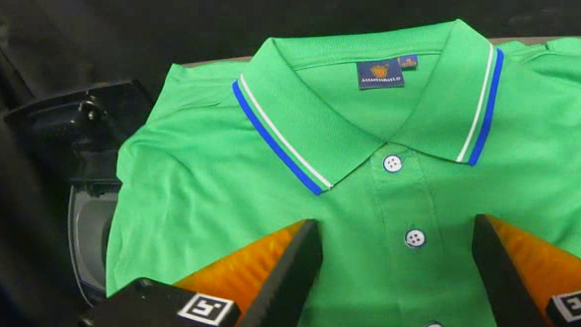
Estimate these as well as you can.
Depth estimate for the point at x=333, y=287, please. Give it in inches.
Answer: 5.3
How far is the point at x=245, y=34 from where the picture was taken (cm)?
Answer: 61.3
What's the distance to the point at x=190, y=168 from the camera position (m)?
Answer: 0.188
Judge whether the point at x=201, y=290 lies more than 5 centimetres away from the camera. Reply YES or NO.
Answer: YES
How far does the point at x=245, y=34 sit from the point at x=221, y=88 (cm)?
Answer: 46.6
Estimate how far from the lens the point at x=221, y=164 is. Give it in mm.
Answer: 182
